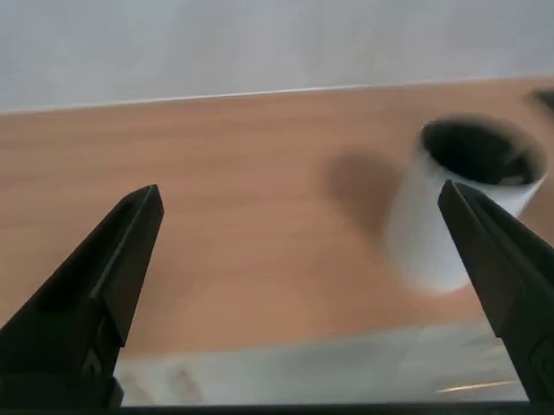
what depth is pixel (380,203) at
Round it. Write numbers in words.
sixty-four centimetres
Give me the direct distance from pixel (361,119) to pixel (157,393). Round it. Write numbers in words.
sixty-five centimetres
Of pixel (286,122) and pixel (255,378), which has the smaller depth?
pixel (255,378)
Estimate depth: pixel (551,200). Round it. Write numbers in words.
sixty-six centimetres
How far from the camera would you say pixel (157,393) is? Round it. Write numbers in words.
sixty centimetres
